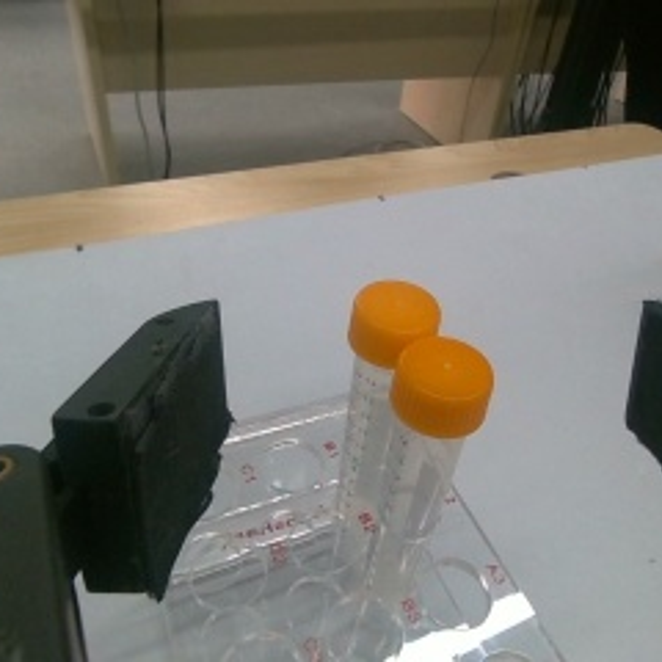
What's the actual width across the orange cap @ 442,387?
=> 0.8 inches
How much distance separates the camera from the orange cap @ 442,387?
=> 4.8 inches
